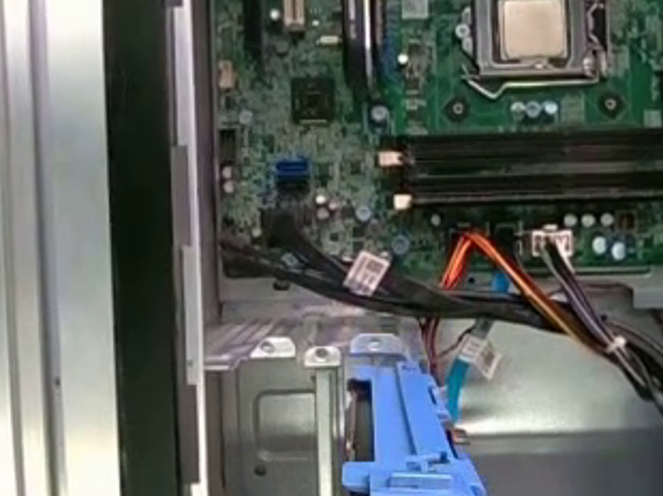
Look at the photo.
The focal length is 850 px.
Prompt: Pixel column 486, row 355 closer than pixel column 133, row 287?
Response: no

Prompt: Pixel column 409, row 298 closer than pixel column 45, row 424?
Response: yes

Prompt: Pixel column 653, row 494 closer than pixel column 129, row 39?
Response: no

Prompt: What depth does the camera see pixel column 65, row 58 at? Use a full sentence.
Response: The image puts pixel column 65, row 58 at a depth of 0.442 m.

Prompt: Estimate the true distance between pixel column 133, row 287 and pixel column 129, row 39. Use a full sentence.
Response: The actual distance between pixel column 133, row 287 and pixel column 129, row 39 is close to 0.077 m.

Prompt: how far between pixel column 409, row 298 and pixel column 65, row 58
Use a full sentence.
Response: A string stretched from pixel column 409, row 298 to pixel column 65, row 58 would measure 0.227 m.

